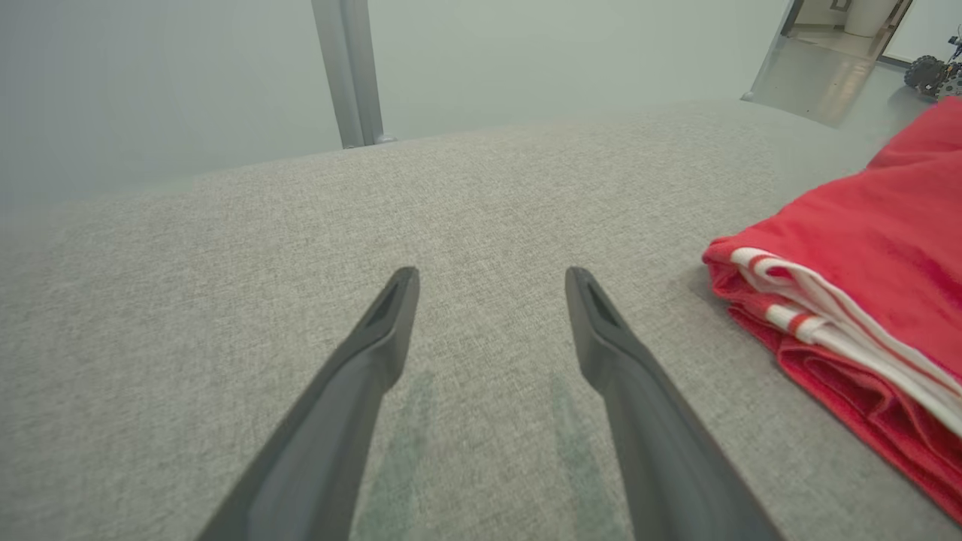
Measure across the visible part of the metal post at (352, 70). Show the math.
Actual span ≈ 6.6 cm
Opposite edges: (326, 75), (374, 66)
Span in the image = sqrt((374 - 326)^2 + (75 - 66)^2) = 49 px
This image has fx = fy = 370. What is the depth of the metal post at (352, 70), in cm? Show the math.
Distance from the camera = focal length * actual span / span in the image = 370 * 6.6 / 49 = 49.8 cm
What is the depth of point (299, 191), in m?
0.217
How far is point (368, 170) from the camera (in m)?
0.240
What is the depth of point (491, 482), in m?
0.102
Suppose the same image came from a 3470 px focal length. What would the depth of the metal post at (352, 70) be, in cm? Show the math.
Distance from the camera = focal length * actual span / span in the image = 3470 * 6.6 / 49 = 467.4 cm
